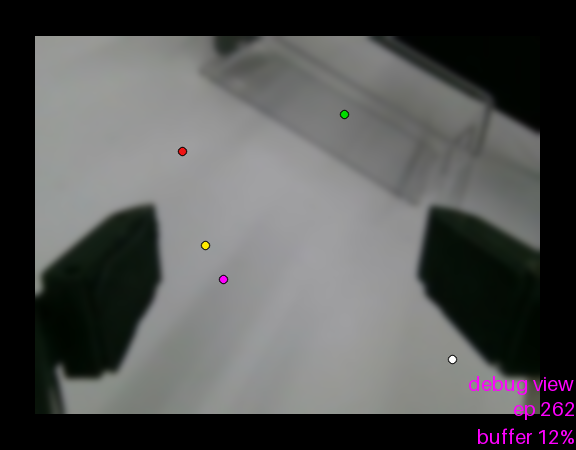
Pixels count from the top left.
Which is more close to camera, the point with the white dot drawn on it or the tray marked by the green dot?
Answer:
point with the white dot drawn on it
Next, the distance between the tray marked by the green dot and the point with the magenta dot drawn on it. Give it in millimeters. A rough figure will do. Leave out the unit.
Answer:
229
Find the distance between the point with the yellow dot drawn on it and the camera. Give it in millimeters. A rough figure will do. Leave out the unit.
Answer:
242
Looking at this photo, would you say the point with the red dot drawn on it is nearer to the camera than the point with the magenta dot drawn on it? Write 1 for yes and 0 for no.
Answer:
0
